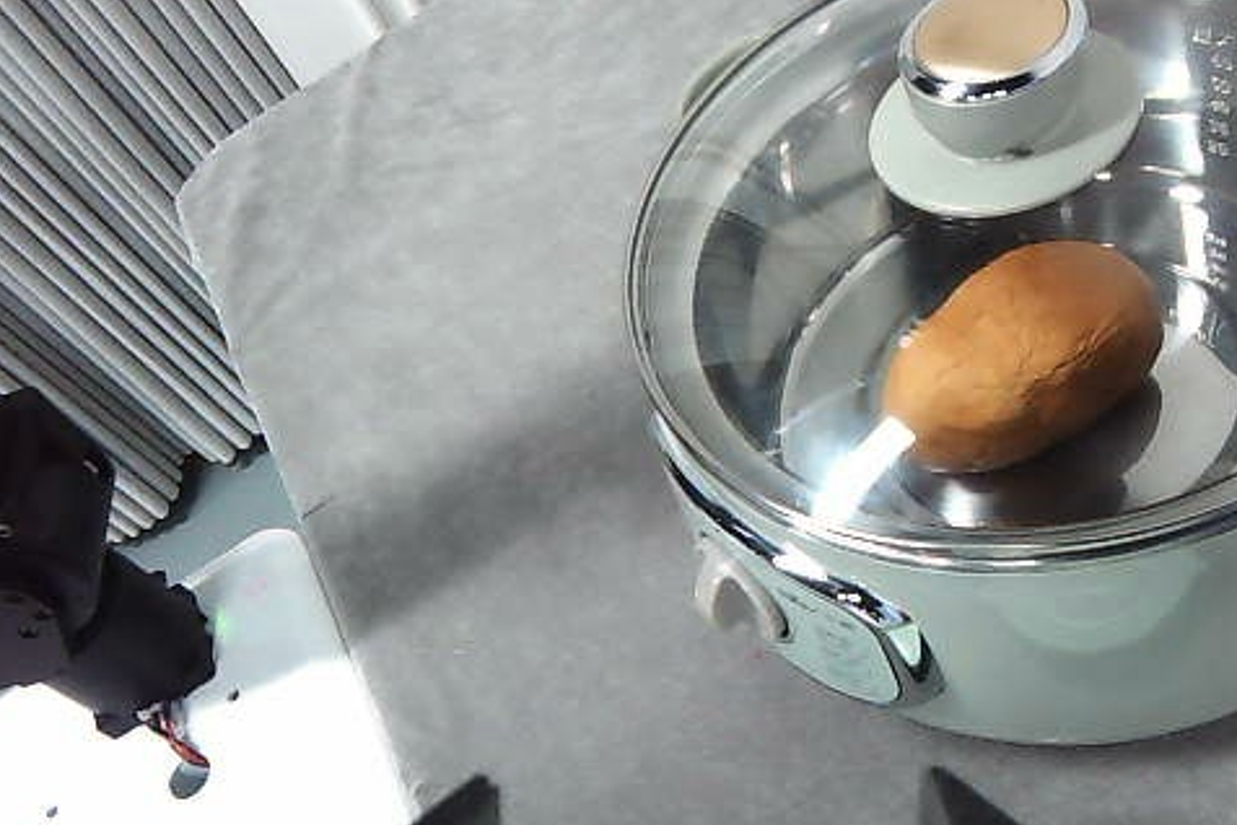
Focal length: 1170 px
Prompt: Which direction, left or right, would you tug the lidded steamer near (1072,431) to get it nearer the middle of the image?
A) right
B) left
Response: B

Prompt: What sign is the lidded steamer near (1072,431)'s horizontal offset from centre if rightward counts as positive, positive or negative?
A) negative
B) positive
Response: B

